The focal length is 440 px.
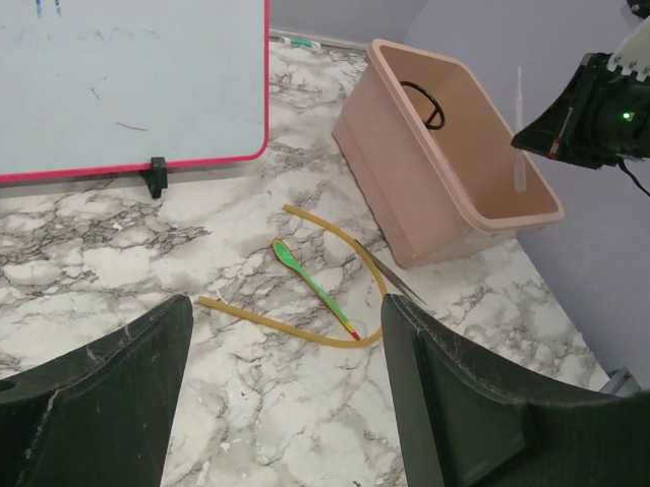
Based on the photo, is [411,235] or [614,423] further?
[411,235]

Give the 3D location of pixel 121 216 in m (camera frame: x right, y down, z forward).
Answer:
(-0.197, -0.026, 0.418)

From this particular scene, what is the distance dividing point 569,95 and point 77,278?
1.599ft

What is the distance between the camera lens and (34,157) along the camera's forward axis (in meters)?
0.361

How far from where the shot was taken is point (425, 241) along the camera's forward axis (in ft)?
1.758

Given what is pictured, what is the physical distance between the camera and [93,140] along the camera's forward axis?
38.8cm

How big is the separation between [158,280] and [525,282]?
1.917 feet

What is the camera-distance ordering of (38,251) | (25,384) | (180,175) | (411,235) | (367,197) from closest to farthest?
(25,384)
(38,251)
(180,175)
(411,235)
(367,197)

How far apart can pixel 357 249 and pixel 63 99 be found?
352mm

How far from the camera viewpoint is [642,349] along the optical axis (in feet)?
2.319

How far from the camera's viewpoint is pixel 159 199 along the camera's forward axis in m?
0.448

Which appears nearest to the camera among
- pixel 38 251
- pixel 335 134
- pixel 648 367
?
pixel 38 251

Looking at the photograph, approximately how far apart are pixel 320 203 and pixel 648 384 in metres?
0.606

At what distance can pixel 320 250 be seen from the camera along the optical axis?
529 mm

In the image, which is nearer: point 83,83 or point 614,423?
point 614,423

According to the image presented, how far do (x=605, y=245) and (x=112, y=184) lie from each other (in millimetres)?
728

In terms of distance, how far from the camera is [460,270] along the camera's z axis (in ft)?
2.143

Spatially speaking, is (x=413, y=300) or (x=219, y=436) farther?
(x=413, y=300)

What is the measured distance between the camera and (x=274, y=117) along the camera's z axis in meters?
0.614

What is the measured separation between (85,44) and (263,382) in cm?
33.5

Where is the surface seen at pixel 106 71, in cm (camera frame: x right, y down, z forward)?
(-19.3, -15.1, 38.0)

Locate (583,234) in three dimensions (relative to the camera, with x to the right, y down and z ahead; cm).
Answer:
(43.0, -1.5, 74.3)

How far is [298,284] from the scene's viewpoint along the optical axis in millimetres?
486
